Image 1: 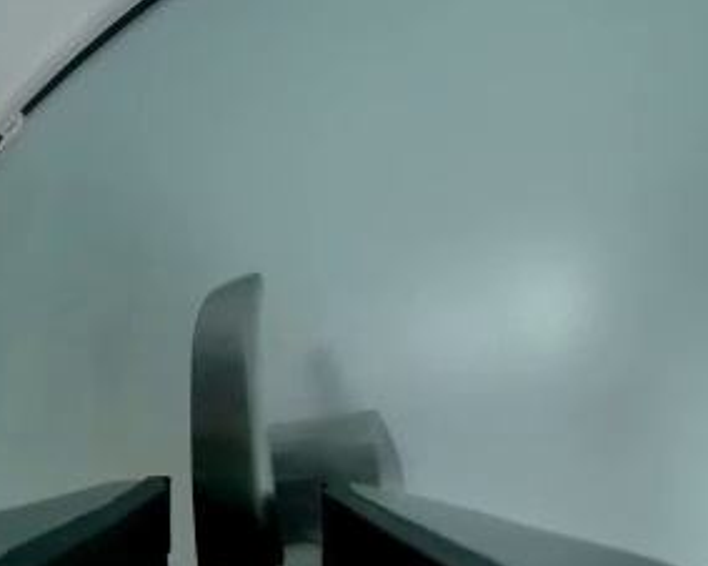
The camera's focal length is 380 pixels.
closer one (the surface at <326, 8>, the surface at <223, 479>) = surface at <223, 479>
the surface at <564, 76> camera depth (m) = 0.180
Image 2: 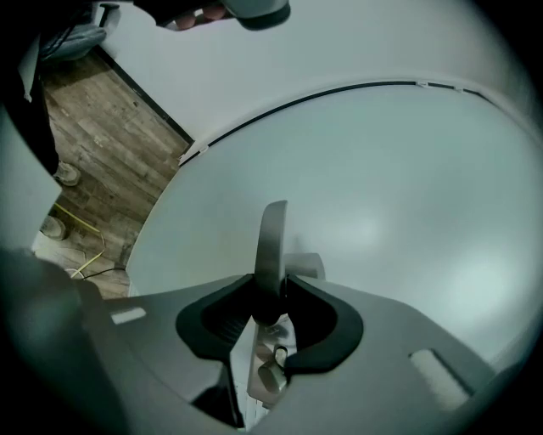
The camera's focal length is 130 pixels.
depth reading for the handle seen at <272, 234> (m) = 0.097
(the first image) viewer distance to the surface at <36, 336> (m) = 0.238
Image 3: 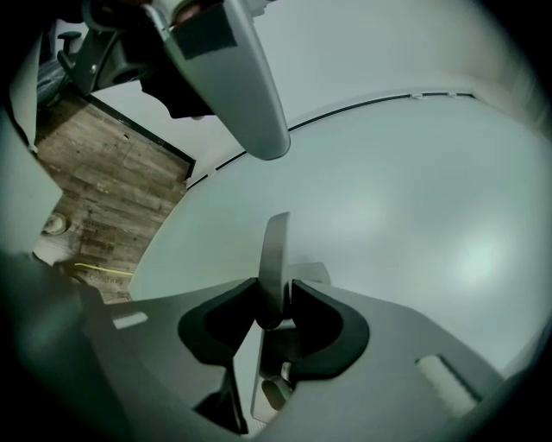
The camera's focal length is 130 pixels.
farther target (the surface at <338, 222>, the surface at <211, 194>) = surface at <211, 194>
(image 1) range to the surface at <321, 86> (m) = 0.232
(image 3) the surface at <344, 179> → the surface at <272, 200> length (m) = 0.276
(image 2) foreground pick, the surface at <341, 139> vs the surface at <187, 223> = surface at <341, 139>
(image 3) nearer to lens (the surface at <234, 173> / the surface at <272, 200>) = surface at <272, 200>
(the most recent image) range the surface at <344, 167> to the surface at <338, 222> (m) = 0.199
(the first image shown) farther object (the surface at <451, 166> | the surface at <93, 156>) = surface at <93, 156>
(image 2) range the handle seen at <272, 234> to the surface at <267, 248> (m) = 0.012
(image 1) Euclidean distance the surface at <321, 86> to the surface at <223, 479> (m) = 0.233
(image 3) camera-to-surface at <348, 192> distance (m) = 0.386
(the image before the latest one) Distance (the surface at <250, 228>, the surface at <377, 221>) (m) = 0.240
